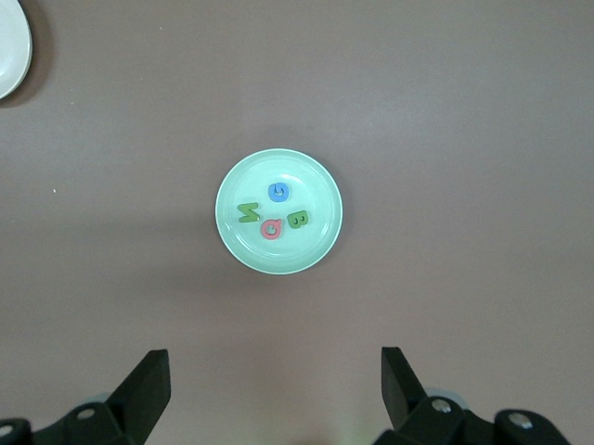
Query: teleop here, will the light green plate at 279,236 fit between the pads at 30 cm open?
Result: yes
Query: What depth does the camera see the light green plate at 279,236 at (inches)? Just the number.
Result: 23.3
